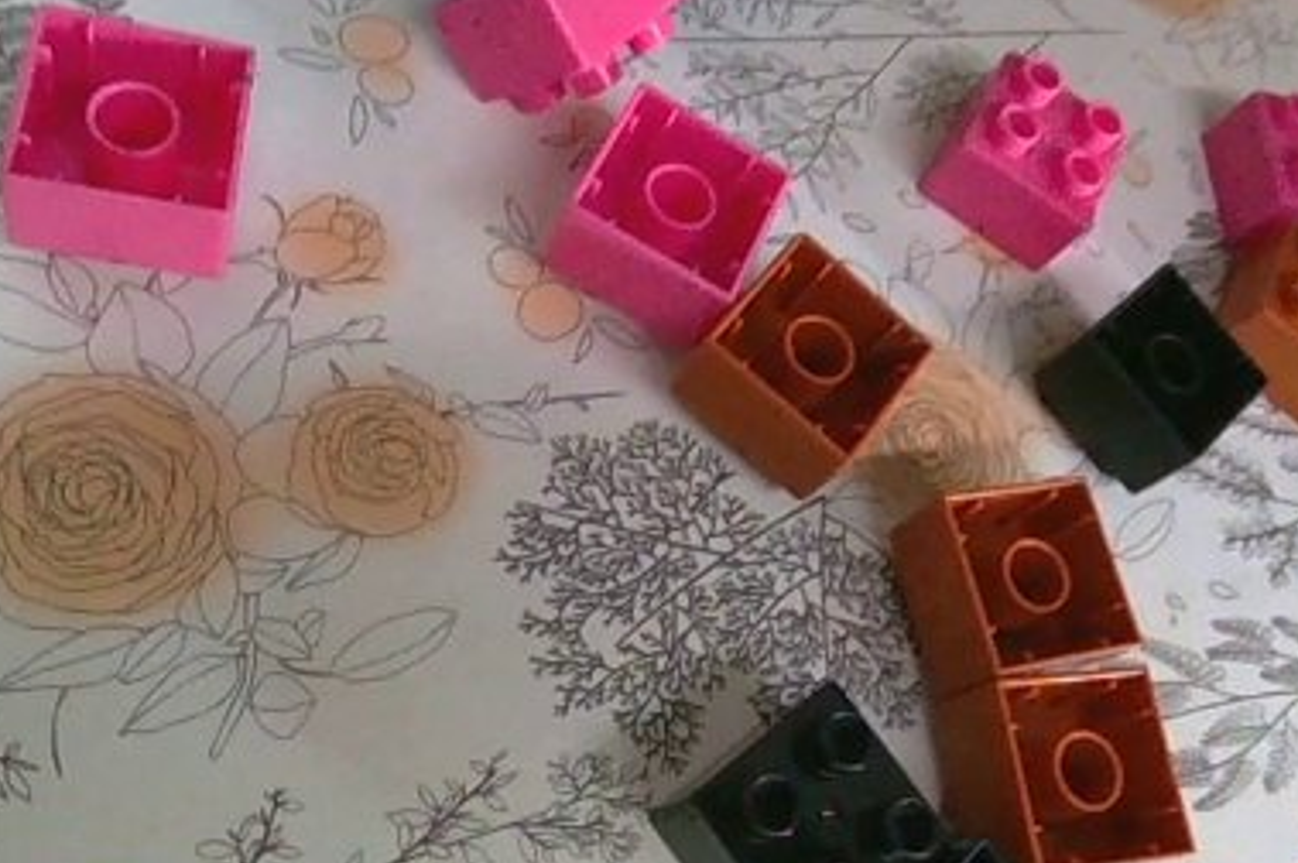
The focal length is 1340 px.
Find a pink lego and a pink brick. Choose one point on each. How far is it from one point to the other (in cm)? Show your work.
Pink lego: pixel (128, 121), depth ≈ 20.1 cm
Pink brick: pixel (669, 214), depth ≈ 23.6 cm
Difference across the image ≈ 8.1 cm
Depth difference = 23.6 - 20.1 = 3.5 cm
Distance = sqrt(difference across the image^2 + depth difference^2) = sqrt(8.1^2 + 3.5^2) = 8.8 cm
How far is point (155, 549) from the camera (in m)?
0.196
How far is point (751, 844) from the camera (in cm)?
19.3
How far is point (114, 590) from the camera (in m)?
0.192
